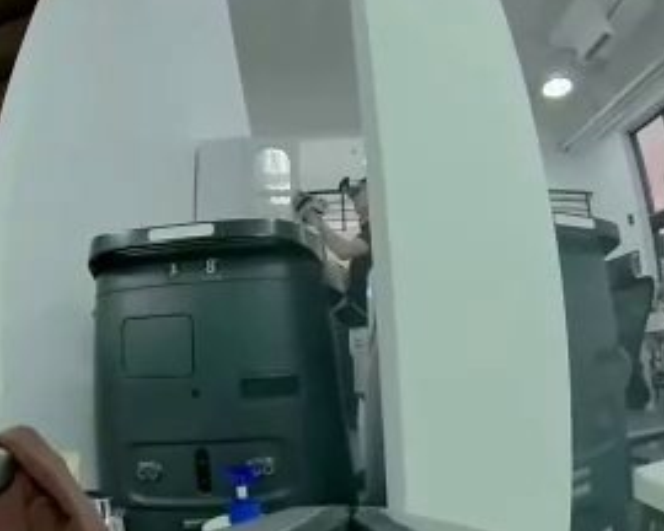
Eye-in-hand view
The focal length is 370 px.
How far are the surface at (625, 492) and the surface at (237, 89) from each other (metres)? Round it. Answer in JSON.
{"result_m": 3.55}
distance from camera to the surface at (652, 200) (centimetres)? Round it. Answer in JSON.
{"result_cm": 480}
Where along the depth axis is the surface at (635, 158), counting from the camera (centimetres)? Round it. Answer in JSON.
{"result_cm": 514}
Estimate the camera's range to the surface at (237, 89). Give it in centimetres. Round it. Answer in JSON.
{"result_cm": 309}
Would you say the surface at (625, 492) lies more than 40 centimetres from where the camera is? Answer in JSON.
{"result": true}
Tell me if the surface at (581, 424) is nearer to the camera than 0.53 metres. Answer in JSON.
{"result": false}
